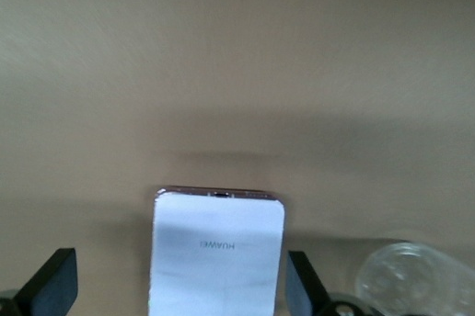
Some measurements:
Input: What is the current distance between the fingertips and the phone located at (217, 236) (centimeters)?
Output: 4.3 cm
